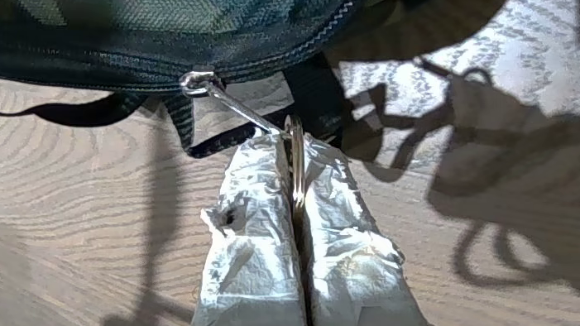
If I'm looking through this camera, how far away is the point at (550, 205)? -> Its depth is about 27cm.
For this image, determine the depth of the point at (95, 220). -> Close to 39cm.
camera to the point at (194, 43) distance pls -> 15cm from the camera.
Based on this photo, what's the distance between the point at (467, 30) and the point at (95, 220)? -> It comes to 28cm.
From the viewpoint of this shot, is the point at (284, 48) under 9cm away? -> no
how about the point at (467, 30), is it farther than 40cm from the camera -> no
